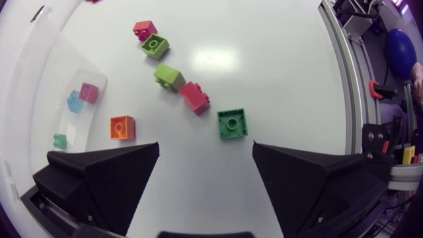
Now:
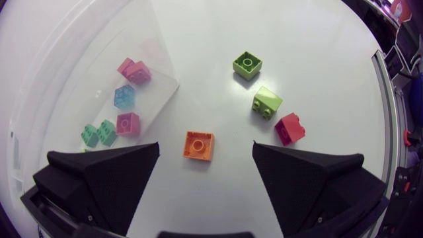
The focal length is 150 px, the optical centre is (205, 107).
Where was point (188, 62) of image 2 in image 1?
[113, 57]
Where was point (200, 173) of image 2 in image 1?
hidden
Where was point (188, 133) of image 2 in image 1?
[111, 119]
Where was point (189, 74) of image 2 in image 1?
[113, 68]
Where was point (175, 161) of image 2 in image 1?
[112, 145]
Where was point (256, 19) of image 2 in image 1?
out of view
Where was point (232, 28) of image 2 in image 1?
[150, 14]
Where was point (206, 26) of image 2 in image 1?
[129, 18]
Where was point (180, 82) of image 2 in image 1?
[107, 77]
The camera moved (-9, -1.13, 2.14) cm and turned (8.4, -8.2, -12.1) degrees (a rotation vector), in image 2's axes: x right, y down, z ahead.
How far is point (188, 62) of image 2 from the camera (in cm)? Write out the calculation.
Same point in image 1: (113, 57)
Lens distortion: too large to triangulate
Depth ≈ 25.0 cm
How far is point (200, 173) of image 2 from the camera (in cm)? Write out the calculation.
Same point in image 1: hidden, so can't triangulate
Depth ≈ 17.6 cm
